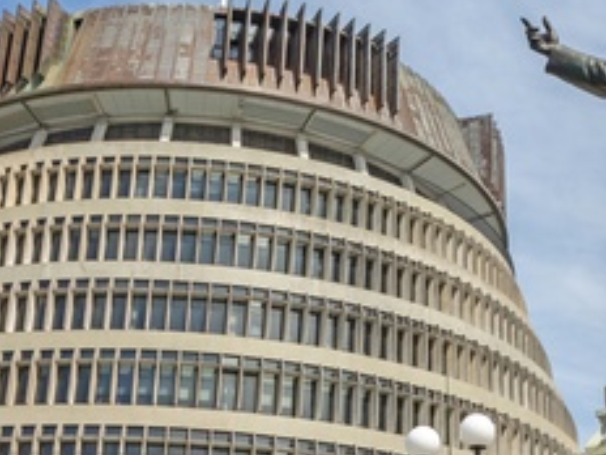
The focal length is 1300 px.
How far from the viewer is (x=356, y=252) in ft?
232

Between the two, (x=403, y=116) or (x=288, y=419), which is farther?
(x=403, y=116)

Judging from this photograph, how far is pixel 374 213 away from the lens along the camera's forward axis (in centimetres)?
7313

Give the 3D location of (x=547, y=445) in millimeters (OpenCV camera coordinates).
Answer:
(14086, 12567, 74409)

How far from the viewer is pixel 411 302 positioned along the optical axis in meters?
70.8

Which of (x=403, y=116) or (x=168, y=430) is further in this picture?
(x=403, y=116)

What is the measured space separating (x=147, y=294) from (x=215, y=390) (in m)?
6.35

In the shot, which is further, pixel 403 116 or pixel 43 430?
pixel 403 116

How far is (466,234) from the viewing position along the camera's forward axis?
77.5 m

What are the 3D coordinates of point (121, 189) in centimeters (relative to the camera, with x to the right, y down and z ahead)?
(-968, -206, 7040)

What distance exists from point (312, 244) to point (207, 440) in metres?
12.9

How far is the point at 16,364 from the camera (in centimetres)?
6492

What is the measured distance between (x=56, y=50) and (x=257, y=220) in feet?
54.2

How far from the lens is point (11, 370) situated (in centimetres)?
6486

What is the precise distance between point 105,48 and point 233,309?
729 inches

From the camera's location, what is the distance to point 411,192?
7628 cm

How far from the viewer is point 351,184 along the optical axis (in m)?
73.0

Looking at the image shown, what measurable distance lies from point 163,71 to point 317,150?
9.87 meters

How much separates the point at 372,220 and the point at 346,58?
1017 cm

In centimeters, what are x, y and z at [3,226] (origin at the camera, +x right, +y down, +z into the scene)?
(-1588, -11, 7067)

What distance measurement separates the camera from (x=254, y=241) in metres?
69.0
